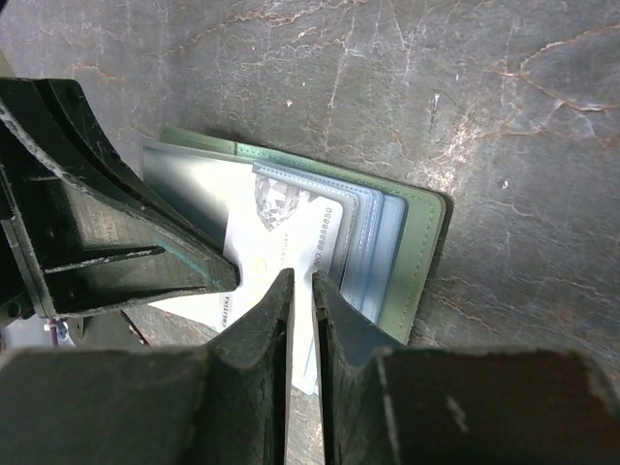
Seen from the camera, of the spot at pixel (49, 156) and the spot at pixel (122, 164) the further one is the spot at pixel (122, 164).
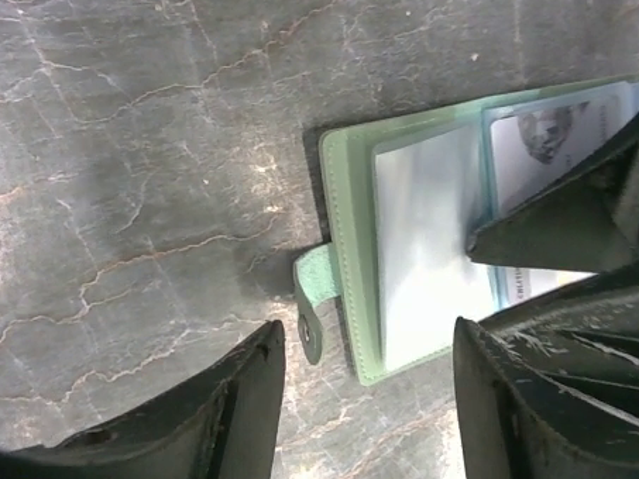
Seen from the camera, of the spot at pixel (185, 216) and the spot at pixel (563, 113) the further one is the spot at pixel (563, 113).
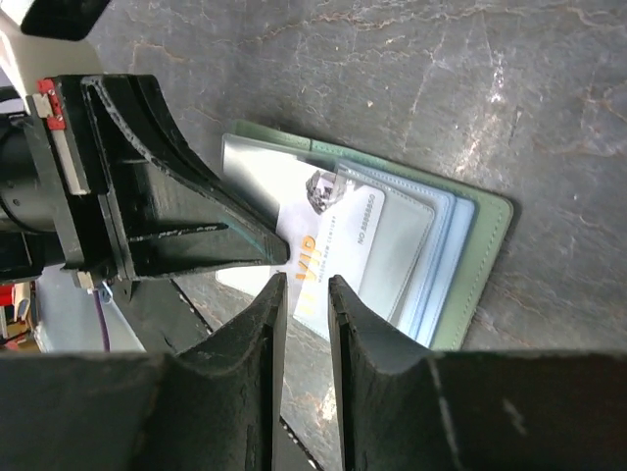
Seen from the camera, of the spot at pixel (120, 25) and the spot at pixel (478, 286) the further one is the spot at pixel (120, 25).
